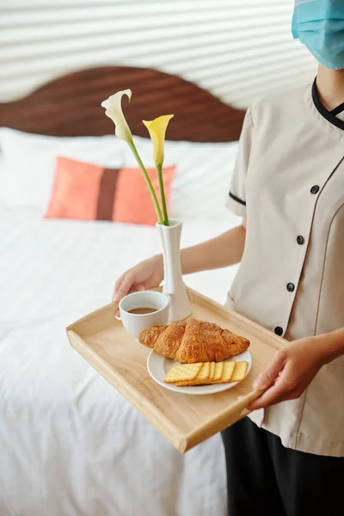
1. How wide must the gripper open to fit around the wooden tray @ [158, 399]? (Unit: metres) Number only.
0.30
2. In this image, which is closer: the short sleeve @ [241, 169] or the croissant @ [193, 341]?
croissant
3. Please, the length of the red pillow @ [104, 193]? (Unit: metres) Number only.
0.38
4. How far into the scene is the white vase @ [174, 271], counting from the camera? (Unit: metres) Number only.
1.29
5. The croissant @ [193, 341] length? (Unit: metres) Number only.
0.17
